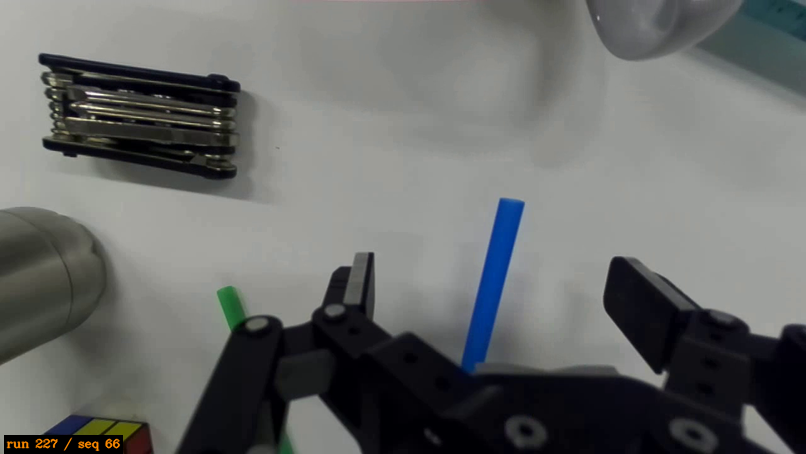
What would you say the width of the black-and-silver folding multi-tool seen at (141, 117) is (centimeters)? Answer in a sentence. The estimated width of the black-and-silver folding multi-tool seen at (141, 117) is 4.1 centimeters.
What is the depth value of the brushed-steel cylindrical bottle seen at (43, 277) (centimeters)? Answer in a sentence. From where the picture was taken, the brushed-steel cylindrical bottle seen at (43, 277) is about 19.8 centimeters away.
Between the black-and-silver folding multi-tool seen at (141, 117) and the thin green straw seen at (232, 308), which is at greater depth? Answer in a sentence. Measured from the camera, the farther of the black-and-silver folding multi-tool seen at (141, 117) and the thin green straw seen at (232, 308) is the thin green straw.
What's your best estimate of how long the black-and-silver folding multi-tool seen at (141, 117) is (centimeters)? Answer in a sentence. Judging from the image, the black-and-silver folding multi-tool seen at (141, 117) is about 8.4 centimeters long.
